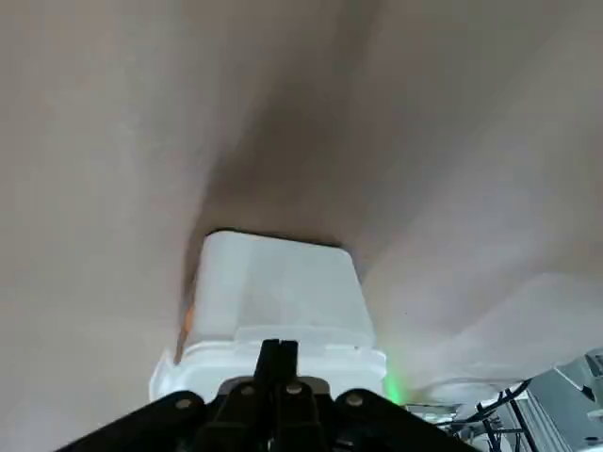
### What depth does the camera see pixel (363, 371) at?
25.4 centimeters.

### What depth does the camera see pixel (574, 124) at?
24.8 centimeters.

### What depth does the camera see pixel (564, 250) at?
36.9 centimeters.

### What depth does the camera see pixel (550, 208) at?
31.6 centimeters.

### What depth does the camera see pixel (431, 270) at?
37.5 centimeters.

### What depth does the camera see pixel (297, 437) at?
8.0 centimeters.

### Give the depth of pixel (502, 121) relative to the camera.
24.1 centimeters.

